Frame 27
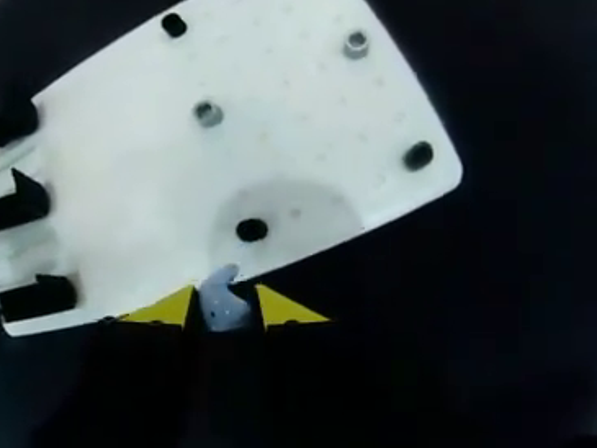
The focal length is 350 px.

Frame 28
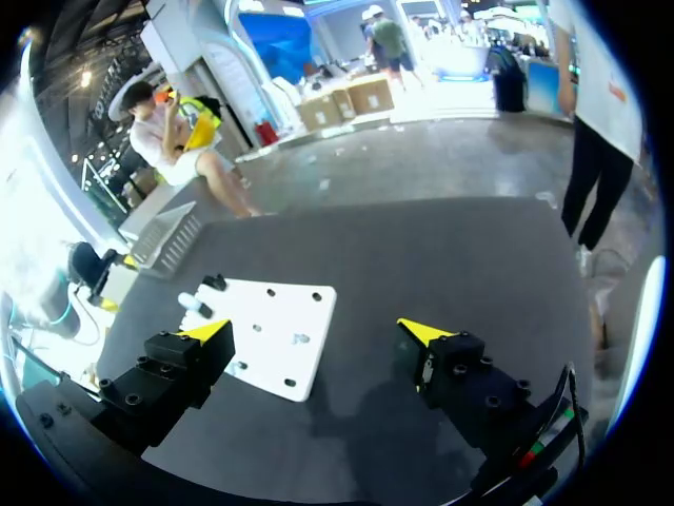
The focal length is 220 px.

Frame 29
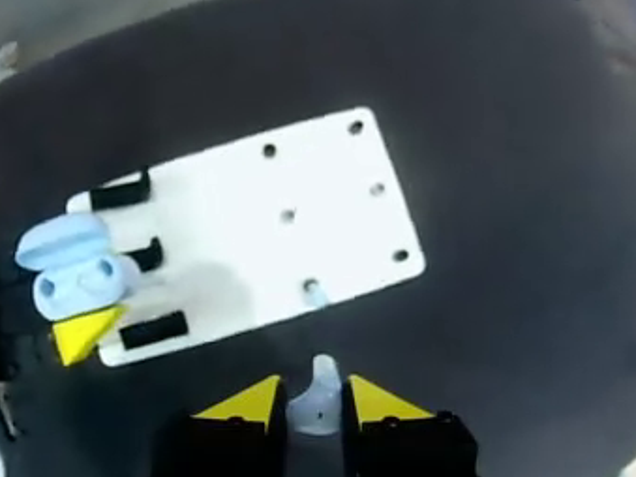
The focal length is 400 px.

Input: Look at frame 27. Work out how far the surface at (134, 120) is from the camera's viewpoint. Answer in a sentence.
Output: Its depth is about 0.163 meters.
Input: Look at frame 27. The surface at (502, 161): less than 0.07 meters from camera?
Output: no
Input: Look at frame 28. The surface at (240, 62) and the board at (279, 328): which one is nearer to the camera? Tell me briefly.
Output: The board at (279, 328).
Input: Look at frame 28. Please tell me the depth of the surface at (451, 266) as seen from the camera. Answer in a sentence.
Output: Its depth is about 0.255 meters.
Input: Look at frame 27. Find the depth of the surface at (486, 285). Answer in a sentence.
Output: I'd say 0.147 meters.
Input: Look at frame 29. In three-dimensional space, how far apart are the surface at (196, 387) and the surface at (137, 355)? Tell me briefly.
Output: Straight line: 0.058 meters.
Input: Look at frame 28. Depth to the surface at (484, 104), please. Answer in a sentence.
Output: The surface at (484, 104) sits about 1.732 meters away.
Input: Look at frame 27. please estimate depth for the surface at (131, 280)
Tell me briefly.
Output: Approximately 0.163 meters.
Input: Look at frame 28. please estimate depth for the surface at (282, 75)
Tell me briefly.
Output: Close to 2.809 meters.
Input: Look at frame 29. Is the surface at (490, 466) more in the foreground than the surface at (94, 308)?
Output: no
